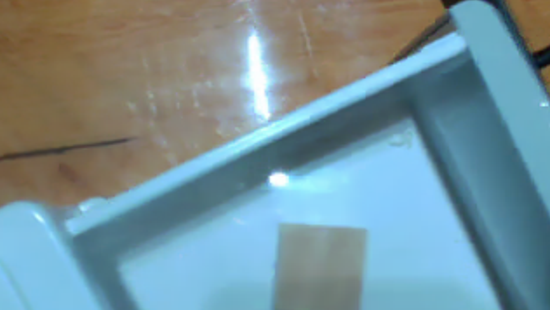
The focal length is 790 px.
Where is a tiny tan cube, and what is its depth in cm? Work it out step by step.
Pixel: (321, 251)
Endpoints: (277, 268), (361, 274)
Size in pixels = √((361 − 277)² + (274 − 268)²) = 84 px
True size ≈ 3.4 cm
Distance = focal length × true size ÷ size in pixels = 790 × 3.4 ÷ 84 = 32.0 cm
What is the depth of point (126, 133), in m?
0.425
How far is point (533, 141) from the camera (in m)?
0.240
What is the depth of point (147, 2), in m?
0.427
